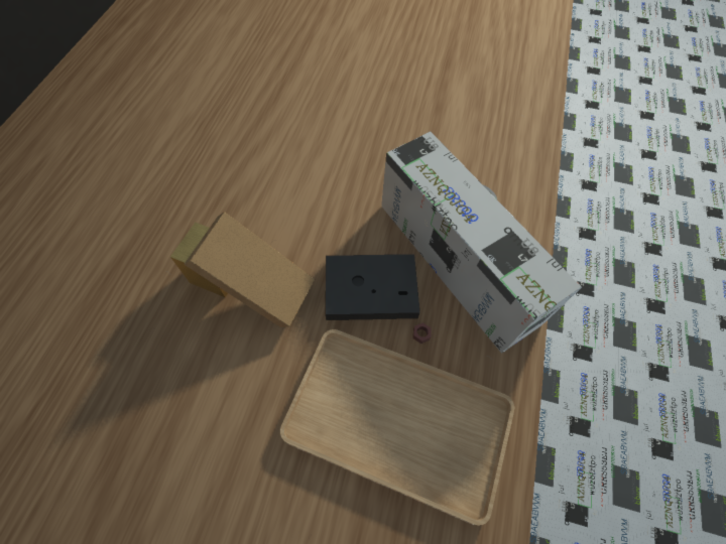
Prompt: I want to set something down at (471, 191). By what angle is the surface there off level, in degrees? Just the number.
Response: 0

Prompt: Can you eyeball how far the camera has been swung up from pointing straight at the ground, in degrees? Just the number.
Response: 28

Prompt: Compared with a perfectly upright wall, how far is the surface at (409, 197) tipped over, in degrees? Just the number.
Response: 0

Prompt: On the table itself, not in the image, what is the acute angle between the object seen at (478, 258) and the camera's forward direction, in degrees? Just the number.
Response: 35

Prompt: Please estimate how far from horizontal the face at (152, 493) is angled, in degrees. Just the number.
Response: 0

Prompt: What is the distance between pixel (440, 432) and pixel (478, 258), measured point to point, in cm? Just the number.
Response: 18.4

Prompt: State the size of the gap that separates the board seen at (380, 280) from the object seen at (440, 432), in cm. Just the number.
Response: 1.7

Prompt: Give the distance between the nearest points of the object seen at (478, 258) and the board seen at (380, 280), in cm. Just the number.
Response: 1.4

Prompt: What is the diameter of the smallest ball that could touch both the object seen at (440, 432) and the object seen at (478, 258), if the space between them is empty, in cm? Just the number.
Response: 4.9

